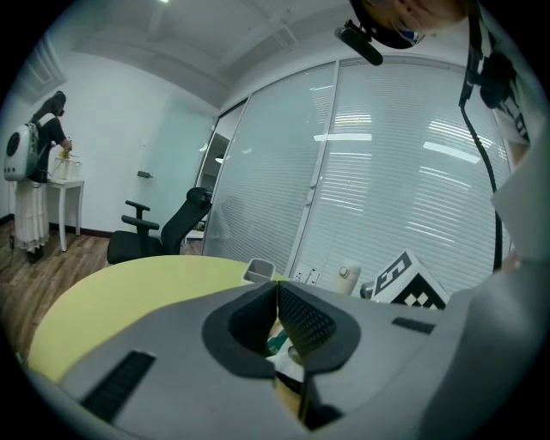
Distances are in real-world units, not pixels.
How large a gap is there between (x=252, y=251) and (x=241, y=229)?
0.205m

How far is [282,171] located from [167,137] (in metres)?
1.878

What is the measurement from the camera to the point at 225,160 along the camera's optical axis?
127.7 cm

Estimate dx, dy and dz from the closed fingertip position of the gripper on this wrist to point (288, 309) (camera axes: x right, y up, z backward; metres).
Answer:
(0.002, -0.012, 0.028)

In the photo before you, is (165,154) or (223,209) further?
(165,154)

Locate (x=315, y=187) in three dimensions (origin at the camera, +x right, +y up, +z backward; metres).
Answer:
(0.216, 0.164, -0.636)

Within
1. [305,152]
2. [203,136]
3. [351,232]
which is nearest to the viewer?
[351,232]

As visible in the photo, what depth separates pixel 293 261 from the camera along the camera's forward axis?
0.648 metres

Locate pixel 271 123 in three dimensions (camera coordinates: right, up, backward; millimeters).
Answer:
(-23, 804, -927)

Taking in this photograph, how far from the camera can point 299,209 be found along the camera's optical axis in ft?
2.242

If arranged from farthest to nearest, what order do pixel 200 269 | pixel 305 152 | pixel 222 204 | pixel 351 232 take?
pixel 222 204
pixel 305 152
pixel 351 232
pixel 200 269

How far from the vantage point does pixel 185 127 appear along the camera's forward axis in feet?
4.845

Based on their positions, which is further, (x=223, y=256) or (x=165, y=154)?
(x=165, y=154)

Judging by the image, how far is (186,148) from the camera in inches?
62.71

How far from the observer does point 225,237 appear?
107.1 centimetres

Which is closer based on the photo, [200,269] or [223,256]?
[200,269]

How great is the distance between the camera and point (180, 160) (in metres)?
1.588

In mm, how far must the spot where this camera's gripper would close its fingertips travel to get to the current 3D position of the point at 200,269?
440

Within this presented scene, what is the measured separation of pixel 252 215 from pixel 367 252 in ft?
2.368

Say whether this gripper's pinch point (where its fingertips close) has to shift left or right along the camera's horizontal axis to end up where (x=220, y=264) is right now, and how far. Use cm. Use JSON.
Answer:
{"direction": "left", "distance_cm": 23.7}

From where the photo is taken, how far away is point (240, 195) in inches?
40.23

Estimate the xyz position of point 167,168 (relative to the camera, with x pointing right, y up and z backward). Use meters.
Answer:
(-1.535, 0.744, -1.468)

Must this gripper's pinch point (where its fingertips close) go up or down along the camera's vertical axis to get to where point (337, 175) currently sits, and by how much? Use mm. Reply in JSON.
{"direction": "up", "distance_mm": 270}

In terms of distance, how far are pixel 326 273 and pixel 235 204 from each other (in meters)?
0.831

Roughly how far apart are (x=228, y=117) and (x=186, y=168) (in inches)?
42.94

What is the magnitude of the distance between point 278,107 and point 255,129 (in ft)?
0.928

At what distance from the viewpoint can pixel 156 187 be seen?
1.424 meters
